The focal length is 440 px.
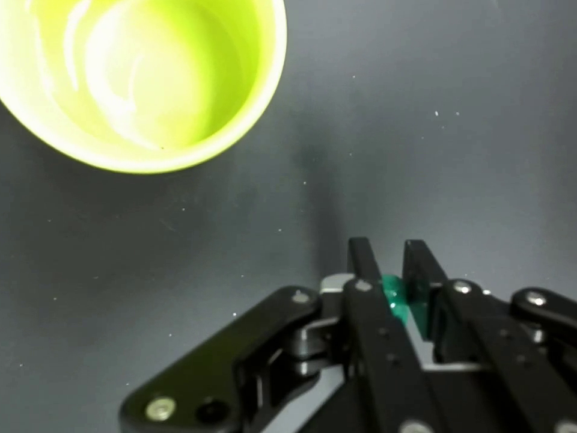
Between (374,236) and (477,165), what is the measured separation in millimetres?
74

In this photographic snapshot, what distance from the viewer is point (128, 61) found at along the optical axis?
0.22 meters

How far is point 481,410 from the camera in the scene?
83 mm

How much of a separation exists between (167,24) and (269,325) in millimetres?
170

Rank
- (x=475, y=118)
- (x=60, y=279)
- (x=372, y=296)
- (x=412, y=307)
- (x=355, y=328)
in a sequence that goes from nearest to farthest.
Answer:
(x=355, y=328) → (x=372, y=296) → (x=412, y=307) → (x=60, y=279) → (x=475, y=118)

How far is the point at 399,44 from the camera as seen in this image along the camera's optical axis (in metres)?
0.24

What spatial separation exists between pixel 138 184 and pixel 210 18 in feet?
0.29

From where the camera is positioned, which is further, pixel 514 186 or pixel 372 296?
pixel 514 186

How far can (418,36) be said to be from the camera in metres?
0.24

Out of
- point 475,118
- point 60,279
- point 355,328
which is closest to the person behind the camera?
point 355,328

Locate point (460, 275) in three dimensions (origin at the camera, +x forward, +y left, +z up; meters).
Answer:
(0.263, -0.104, -0.036)

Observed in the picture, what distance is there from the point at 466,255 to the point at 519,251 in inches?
1.43

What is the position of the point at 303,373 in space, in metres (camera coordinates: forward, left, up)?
(0.122, -0.004, -0.044)

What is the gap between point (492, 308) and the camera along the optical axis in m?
0.12

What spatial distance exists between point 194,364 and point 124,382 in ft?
0.56

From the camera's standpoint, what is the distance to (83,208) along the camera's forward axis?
0.23 m

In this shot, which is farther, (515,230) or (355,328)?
(515,230)

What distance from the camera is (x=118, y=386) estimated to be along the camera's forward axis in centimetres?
24.2

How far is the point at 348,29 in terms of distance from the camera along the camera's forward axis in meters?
0.23

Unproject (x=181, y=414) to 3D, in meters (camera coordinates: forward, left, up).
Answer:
(0.082, 0.020, -0.036)

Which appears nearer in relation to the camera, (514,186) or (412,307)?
(412,307)

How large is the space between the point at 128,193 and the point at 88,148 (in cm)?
9.5

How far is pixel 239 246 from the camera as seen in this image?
0.24 meters
